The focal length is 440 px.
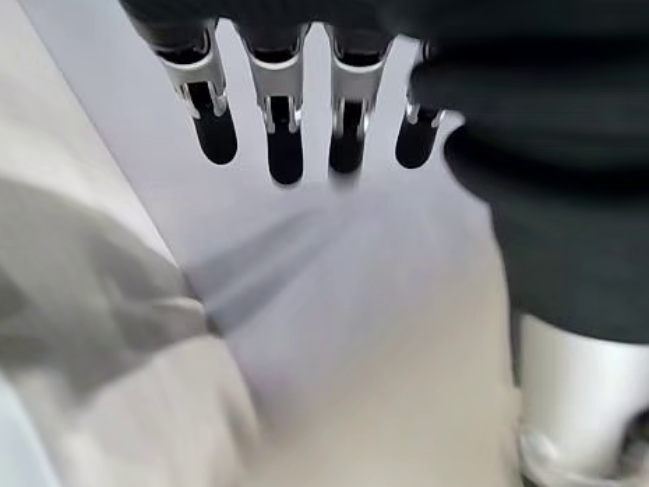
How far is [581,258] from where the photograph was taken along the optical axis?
0.053 meters

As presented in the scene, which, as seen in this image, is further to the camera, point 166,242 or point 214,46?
point 166,242

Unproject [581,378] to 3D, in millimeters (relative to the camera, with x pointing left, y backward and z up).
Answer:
(-36, -60, -19)

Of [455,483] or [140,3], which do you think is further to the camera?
[455,483]

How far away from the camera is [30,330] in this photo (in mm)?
80

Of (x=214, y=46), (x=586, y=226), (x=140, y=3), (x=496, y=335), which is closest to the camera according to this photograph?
(x=586, y=226)

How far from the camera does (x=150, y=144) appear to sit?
6.26 inches

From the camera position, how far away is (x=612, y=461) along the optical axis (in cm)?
6.8

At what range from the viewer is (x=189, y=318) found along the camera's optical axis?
0.137m

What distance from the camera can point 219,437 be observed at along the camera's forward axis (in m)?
0.116

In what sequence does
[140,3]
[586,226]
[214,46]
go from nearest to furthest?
[586,226], [140,3], [214,46]

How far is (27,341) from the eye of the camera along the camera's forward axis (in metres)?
0.078

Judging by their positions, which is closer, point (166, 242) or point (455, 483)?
point (455, 483)

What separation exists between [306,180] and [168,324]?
2.53 inches

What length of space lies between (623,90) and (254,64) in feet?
0.321

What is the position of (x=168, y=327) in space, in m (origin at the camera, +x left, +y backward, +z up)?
(0.043, -0.123, -0.023)

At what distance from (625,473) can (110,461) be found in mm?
87

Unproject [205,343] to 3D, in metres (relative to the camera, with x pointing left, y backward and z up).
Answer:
(0.037, -0.137, -0.031)

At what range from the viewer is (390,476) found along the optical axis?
0.438 ft

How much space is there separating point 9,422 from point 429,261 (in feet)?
0.373

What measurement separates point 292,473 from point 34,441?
0.084 metres

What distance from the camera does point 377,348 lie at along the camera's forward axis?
0.141 meters
